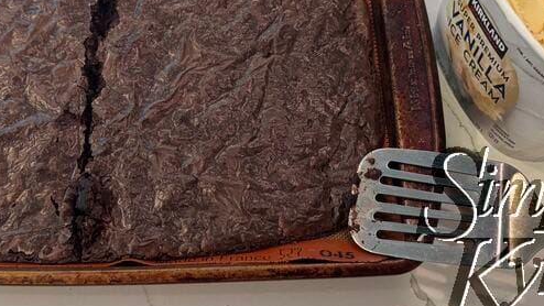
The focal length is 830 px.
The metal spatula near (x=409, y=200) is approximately 7.2 cm in width.
